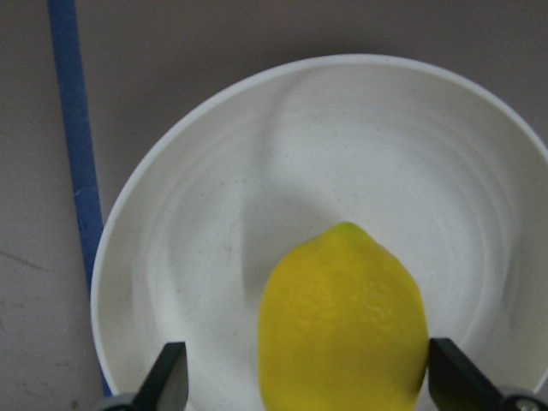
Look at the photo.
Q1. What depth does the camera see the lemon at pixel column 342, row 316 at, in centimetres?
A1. 12.3 centimetres or so.

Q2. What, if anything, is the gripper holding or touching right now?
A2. Its dark fingers are on either side of a yellow lemon, with the right one touching or almost touching it, but it doesn't look firmly gripped.

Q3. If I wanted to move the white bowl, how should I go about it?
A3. Hold it by opposite sides of the rim and keep it level so nothing rolls out.

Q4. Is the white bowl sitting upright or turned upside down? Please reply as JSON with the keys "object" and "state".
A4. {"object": "white bowl", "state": "upright"}

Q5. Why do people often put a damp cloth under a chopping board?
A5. The damp cloth stops the board from sliding around while they cut.

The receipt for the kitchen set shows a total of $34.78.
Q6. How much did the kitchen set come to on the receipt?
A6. The kitchen set came to $34.78.

